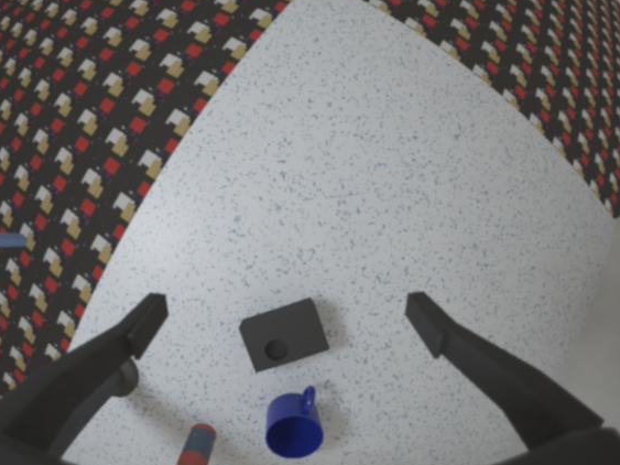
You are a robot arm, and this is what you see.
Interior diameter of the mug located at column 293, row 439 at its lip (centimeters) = 8
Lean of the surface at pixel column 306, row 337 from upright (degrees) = 90
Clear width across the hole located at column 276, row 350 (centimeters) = 3
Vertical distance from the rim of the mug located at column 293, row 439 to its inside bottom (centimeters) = 7
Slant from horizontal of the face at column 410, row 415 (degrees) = 0
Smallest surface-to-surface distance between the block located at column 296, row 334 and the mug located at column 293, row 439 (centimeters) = 5
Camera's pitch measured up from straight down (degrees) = 6
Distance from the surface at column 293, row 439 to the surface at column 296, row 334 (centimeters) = 20
